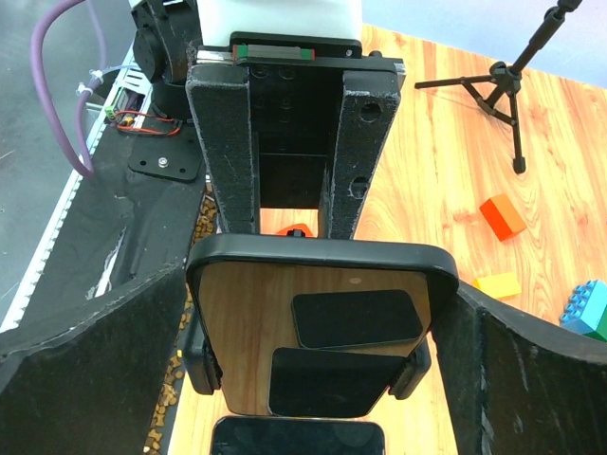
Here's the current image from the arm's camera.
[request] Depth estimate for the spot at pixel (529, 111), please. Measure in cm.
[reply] 60.6
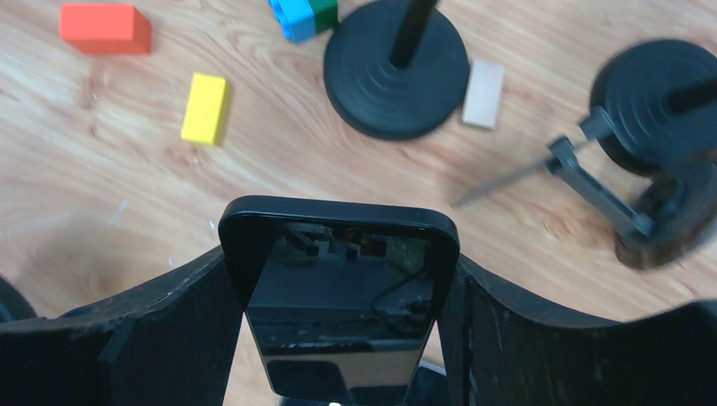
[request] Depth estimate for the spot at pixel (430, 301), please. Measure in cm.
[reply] 12.5
